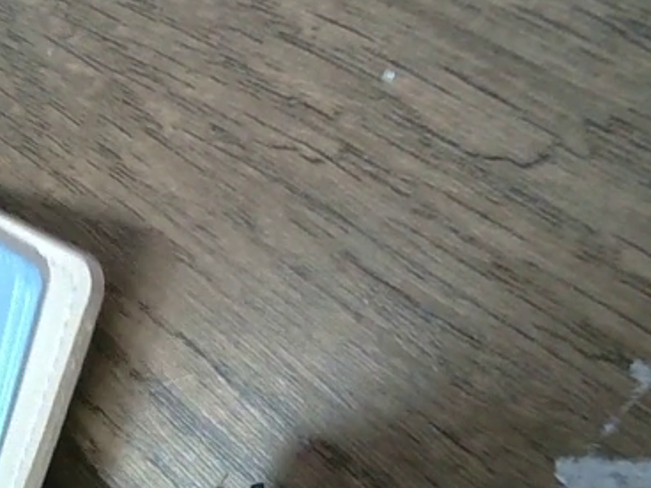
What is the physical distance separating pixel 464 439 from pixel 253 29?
6.4cm

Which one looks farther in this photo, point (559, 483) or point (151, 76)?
point (151, 76)

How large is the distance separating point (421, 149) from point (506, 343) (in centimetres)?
2.7

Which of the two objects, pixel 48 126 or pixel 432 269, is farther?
pixel 48 126

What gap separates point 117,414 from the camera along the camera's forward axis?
108 millimetres

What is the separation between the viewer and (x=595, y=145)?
8.6 centimetres

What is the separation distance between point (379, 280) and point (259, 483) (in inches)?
1.38

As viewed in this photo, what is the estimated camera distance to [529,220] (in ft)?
0.289

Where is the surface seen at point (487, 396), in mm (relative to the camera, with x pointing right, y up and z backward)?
(20, -19, -89)

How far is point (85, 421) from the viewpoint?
0.111 metres

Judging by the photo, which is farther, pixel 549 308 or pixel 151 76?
pixel 151 76

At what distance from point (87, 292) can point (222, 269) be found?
22 millimetres

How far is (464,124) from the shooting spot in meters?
0.091

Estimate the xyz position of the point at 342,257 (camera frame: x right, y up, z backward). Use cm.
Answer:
(0.2, -0.2, -9.6)

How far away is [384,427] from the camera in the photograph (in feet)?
0.306

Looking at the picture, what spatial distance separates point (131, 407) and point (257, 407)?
23 mm

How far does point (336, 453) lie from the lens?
9.6 centimetres

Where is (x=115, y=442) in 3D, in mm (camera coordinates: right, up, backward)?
(-34, -33, -108)

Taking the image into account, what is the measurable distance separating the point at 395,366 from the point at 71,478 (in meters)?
0.060

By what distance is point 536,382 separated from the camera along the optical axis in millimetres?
87

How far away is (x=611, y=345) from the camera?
0.085 m
